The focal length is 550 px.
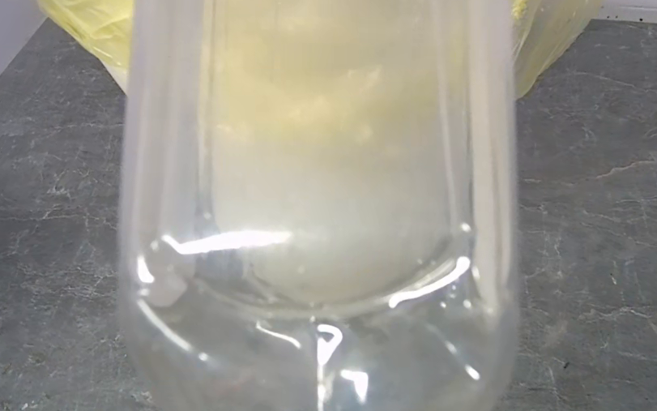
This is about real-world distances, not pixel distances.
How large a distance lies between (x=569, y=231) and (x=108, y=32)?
374mm

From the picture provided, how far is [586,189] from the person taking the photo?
0.462 metres

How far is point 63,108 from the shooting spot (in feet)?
2.164

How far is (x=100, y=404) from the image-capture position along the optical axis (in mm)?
440

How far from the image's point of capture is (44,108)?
66.7 cm

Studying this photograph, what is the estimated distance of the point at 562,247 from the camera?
0.438 metres

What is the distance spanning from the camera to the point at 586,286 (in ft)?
1.369

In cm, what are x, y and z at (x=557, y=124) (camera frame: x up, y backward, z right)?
(6.8, -50.3, 20.8)

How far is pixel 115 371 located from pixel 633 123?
0.492m

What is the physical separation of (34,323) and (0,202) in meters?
0.169

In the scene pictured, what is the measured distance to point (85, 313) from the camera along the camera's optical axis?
0.492 metres

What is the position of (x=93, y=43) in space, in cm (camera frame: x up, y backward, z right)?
(6.0, -21.7, -9.4)

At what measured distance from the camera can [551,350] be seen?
15.59 inches

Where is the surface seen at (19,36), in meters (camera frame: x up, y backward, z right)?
(0.232, -0.798, -0.455)

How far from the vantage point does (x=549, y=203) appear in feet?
1.513
